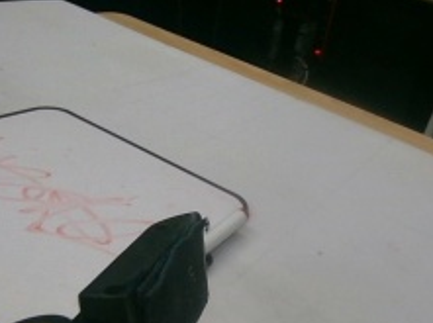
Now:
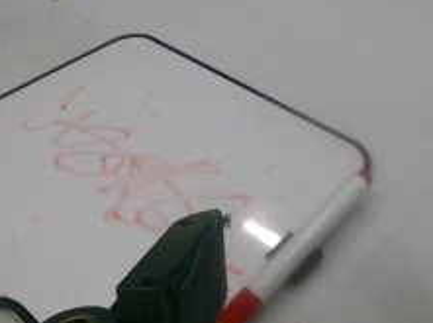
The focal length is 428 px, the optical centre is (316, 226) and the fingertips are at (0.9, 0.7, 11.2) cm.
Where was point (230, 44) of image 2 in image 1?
[138, 124]
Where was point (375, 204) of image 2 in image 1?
[249, 233]
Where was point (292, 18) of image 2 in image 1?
[189, 114]
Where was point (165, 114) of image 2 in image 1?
[82, 164]
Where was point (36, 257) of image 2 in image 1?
out of view
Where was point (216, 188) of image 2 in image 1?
[127, 216]
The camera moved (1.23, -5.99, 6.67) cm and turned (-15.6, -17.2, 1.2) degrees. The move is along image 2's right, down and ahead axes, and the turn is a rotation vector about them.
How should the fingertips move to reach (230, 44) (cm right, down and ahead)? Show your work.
Same point in image 1: (138, 124)
Lens distortion: small
Without the rotation = (138, 124) rotated by (15.6, 17.2, -1.2) degrees = (262, 5)
Disparity in y = 5 - 44 = -39 px
Pixels from centre = 5 - 226 = -221 px
Depth = (focal length × move down - pixels from centre × move ahead) / disparity = (428 × (-5.99) - (-221) × 6.67) / (-39) = (-2563.72 - (-1474.07)) / (-39) = -1089.65 / (-39) = 27.9 cm
Right of the camera ≈ -5.7 cm
Down from the camera ≈ -12.0 cm
Offset = (right, down, depth) - fingertips = (-5.7, -12.0, 27.9) - (0.9, 0.7, 11.2) = (-6.6, -12.7, 16.7) cm
Between the fingers? no
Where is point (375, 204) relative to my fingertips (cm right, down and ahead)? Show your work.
Same point in image 1: (249, 233)
Lens distortion: small
Without the rotation = (249, 233) rotated by (15.6, 17.2, -1.2) degrees = (378, 113)
Disparity in y = 113 - 204 = -91 px
Pixels from centre = 113 - 226 = -113 px
Depth = (focal length × move down - pixels from centre × move ahead) / disparity = (428 × (-5.99) - (-113) × 6.67) / (-91) = (-2563.72 - (-753.71)) / (-91) = -1810.01 / (-91) = 19.9 cm
Right of the camera = (x - centre x) × depth / focal length = (375 - 316) × 19.9 / 428 = 2.7 cm
Down from the camera = (y - centre y) × depth / focal length = (204 - 226) × 19.9 / 428 = -1.0 cm
Offset = (right, down, depth) - fingertips = (2.7, -1.0, 19.9) - (0.9, 0.7, 11.2) = (1.8, -1.7, 8.7) cm
Between the fingers? no
